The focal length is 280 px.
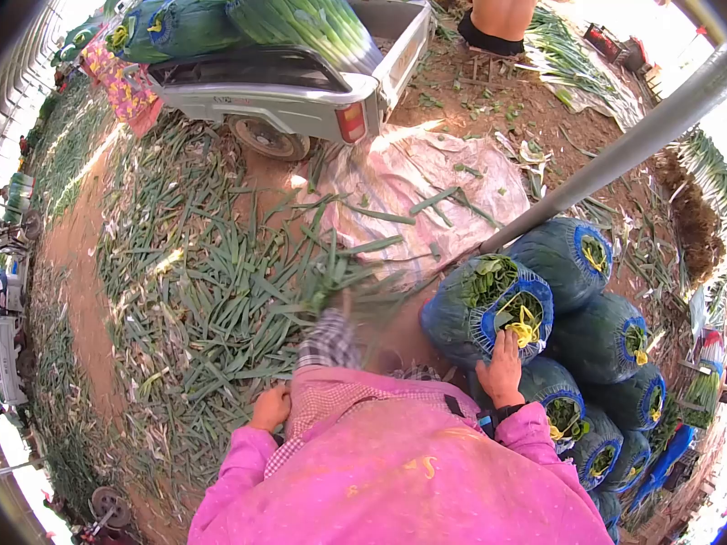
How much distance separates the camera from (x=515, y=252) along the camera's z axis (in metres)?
0.775

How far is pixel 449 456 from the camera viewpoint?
21.4cm

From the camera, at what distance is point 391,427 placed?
12.53 inches

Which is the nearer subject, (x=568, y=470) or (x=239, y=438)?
(x=568, y=470)

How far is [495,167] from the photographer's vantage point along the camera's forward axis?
49.62 inches

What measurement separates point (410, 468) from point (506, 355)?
14.81 inches

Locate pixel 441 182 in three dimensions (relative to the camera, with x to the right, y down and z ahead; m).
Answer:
(0.380, -0.442, 1.282)

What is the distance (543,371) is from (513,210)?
0.922 meters

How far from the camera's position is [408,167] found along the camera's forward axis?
1.288m

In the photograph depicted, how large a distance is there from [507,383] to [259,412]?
488 mm

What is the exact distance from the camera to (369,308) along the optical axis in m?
1.233

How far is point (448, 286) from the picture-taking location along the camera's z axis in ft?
2.115

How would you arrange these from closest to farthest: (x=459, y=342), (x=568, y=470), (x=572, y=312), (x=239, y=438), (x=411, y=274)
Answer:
1. (x=568, y=470)
2. (x=239, y=438)
3. (x=459, y=342)
4. (x=572, y=312)
5. (x=411, y=274)

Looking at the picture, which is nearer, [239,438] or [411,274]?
[239,438]

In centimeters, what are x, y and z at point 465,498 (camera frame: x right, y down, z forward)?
(8.4, 18.9, 16.5)

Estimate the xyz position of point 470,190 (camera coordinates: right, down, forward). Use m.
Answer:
(0.524, -0.410, 1.269)

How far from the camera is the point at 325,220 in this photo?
128.6 centimetres

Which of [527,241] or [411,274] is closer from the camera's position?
[527,241]

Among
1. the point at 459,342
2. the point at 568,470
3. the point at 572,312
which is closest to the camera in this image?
the point at 568,470

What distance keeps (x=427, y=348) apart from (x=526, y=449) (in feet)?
2.963

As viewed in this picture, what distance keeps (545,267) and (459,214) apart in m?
0.703

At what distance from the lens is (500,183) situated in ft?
4.112

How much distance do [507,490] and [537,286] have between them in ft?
1.662
